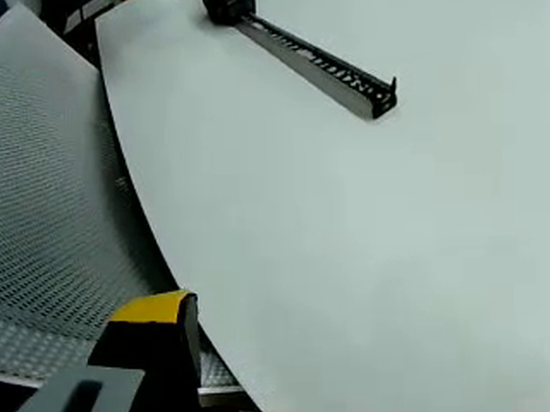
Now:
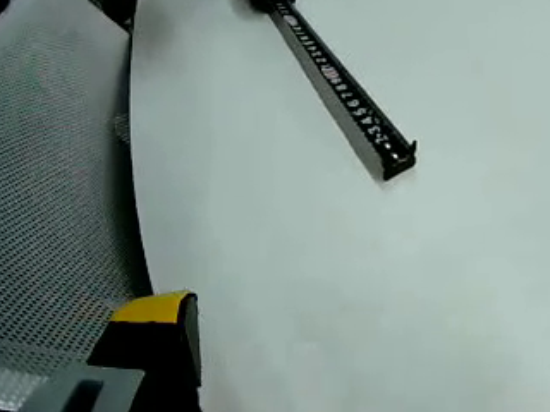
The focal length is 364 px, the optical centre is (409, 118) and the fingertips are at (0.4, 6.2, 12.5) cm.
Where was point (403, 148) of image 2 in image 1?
[384, 89]
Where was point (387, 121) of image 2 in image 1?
[365, 74]
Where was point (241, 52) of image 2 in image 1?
[213, 57]
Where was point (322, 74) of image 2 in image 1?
[298, 56]
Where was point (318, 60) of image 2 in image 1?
[291, 48]
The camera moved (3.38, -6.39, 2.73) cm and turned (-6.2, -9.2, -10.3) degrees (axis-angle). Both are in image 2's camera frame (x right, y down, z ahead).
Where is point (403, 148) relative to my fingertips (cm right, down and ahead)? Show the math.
In image 1: (384, 89)
Lens distortion: small
With the camera's turn undone = (384, 89) rotated by (6.2, 9.2, 10.3) degrees = (452, 50)
Disparity in y = 50 − 148 = -98 px
Pixels from centre = 50 − 118 = -68 px
Depth = (focal length × move down − pixels from centre × move ahead) / disparity = (364 × (-6.39) − (-68) × 2.73) / (-98) = (-2325.96 − (-185.64)) / (-98) = -2140.32 / (-98) = 21.8 cm
Right of the camera = (x − centre x) × depth / focal length = (403 − 409) × 21.8 / 364 = -0.4 cm
Down from the camera = (y − centre y) × depth / focal length = (148 − 118) × 21.8 / 364 = 1.8 cm
Offset = (right, down, depth) − fingertips = (-0.4, 1.8, 21.8) − (0.4, 6.2, 12.5) = (-0.8, -4.4, 9.3) cm
Between the fingers? no
